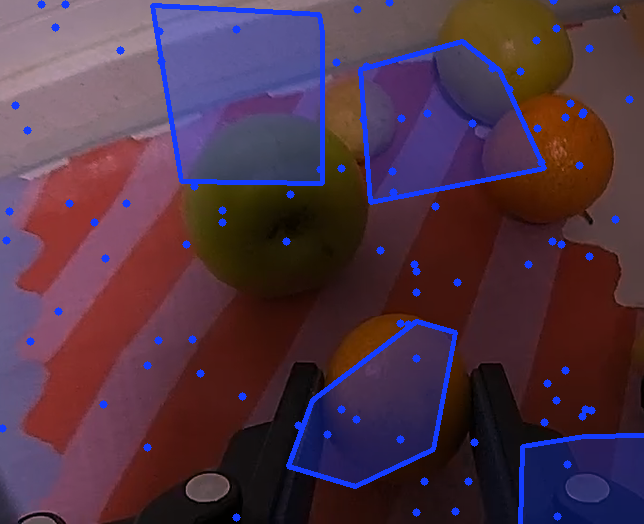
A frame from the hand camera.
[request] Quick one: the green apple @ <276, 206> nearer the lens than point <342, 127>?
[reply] Yes
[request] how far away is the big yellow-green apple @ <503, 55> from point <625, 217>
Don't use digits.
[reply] Seven centimetres
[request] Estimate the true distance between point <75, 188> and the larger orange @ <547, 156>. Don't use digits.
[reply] Sixteen centimetres
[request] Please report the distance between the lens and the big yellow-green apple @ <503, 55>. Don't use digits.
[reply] Eighteen centimetres
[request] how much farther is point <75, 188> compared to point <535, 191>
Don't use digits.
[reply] Four centimetres
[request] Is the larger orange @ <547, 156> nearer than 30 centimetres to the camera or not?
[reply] Yes
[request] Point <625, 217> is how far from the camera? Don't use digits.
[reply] Seventeen centimetres
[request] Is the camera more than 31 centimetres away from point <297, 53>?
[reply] No
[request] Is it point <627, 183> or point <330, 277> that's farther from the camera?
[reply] Point <627, 183>
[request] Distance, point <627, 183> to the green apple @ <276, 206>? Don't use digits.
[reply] Thirteen centimetres
